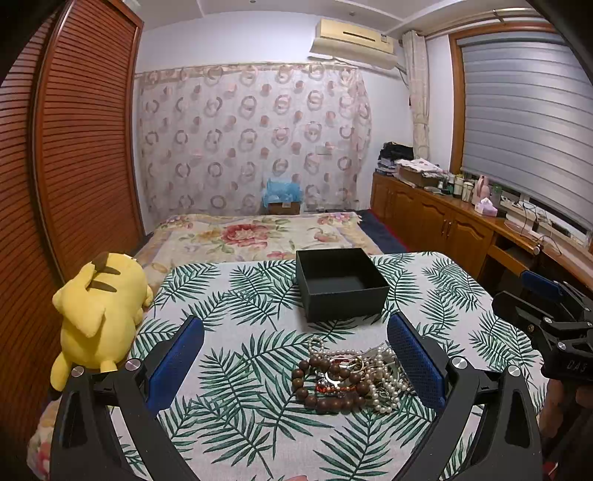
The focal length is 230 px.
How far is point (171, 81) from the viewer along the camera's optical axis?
1446 mm

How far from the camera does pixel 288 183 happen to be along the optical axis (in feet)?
7.086

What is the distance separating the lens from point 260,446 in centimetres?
16.6

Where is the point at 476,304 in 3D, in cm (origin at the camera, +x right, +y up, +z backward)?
(36.9, -10.7, -35.1)

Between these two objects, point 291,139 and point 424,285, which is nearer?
point 424,285

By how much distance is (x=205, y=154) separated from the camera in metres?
1.869

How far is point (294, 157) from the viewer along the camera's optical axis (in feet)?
6.815

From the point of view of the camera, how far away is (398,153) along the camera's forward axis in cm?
195.6

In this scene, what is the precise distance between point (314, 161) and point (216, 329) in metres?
2.083

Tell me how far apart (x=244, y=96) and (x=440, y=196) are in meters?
1.886

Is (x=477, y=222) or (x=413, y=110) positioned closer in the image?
(x=477, y=222)

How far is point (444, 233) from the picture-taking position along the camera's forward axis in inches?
54.15

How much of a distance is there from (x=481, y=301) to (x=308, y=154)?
6.680 feet

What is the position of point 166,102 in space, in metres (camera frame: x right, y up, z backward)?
(-1.210, 1.398, -1.533)

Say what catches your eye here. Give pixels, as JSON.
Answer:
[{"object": "plush yellow toy", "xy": [100, 314]}]

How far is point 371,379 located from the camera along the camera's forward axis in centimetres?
22.9

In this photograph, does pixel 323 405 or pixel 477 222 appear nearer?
pixel 323 405

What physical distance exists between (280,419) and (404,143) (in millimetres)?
2646
